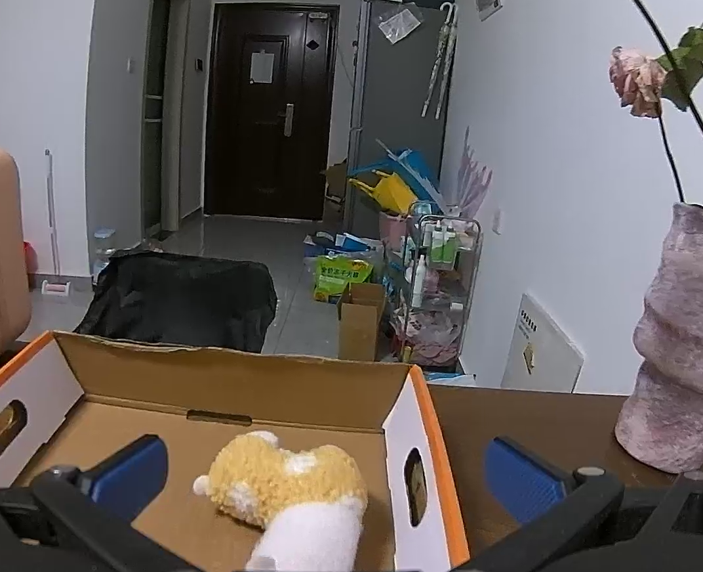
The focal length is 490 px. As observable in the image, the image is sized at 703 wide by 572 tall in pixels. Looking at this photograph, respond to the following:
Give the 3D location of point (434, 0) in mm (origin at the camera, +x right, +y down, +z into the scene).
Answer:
(507, -1704, 2535)

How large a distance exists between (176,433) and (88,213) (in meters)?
2.527

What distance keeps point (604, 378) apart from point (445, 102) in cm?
218.9

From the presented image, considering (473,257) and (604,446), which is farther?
(473,257)

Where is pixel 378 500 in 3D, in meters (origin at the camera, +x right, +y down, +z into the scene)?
(0.021, 0.153, 0.328)

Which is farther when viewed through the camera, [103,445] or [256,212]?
[256,212]

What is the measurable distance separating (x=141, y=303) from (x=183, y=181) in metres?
3.135

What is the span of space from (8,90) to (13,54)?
8.55 inches

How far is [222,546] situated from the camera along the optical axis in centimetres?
27.0

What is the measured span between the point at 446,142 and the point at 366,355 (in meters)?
1.362

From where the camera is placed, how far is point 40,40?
80.72 inches

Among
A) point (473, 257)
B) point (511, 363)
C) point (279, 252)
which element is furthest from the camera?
point (279, 252)

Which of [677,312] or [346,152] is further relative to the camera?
[346,152]

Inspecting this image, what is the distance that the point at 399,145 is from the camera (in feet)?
9.064

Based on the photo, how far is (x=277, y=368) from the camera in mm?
387

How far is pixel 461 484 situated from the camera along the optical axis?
0.352 meters

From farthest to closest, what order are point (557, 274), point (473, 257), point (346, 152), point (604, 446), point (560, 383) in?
point (346, 152)
point (473, 257)
point (557, 274)
point (560, 383)
point (604, 446)

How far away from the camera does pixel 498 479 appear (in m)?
0.125

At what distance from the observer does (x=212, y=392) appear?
0.394m

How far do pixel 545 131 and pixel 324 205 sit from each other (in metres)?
3.479

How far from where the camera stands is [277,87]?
13.987ft

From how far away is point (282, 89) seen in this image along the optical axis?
427.0cm

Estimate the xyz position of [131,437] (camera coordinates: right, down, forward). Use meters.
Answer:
(-0.180, 0.122, 0.358)
